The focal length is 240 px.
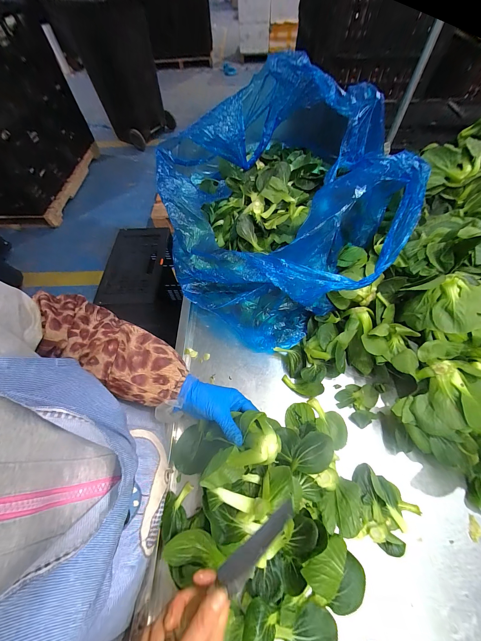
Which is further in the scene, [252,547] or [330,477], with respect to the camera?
[330,477]

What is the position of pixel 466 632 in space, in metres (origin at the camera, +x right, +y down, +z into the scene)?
(0.275, 0.379, 0.296)

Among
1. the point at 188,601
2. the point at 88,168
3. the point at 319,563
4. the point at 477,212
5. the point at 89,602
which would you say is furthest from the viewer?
the point at 88,168

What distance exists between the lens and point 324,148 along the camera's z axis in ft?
2.230

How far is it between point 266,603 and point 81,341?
1.326ft

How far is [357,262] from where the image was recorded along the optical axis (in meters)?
0.478

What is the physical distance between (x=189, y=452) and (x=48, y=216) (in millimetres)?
2167

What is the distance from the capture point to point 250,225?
497mm

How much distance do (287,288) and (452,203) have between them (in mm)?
568

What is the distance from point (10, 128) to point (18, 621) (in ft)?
7.201

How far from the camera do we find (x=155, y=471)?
1.019ft

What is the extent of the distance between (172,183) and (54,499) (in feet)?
1.613

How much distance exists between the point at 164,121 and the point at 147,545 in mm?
2717

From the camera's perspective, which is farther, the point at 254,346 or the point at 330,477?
the point at 254,346

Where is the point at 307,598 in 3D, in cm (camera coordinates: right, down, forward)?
(8.5, 35.3, 31.0)

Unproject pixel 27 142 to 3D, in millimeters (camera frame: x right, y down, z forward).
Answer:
(-1370, -1148, 1571)

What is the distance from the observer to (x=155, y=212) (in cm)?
176.2

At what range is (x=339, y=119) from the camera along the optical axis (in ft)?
1.864

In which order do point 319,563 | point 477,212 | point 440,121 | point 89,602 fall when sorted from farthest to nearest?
point 440,121 > point 477,212 > point 319,563 > point 89,602

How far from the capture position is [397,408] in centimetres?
37.8

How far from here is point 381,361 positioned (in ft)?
1.326

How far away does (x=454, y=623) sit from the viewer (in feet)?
0.993

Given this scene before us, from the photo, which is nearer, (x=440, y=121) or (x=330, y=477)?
(x=330, y=477)
